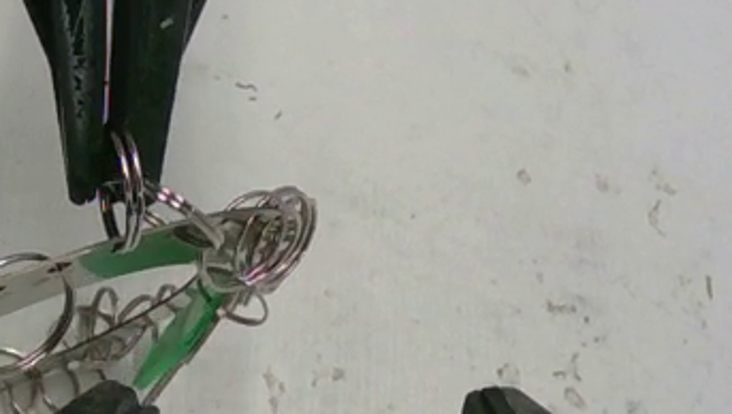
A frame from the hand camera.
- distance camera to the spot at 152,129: 152 millimetres.
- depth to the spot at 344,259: 348 millimetres.
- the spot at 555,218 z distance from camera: 413 millimetres.
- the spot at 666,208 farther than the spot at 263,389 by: 145 millimetres.
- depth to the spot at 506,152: 416 millimetres.
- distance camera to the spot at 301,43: 385 millimetres.
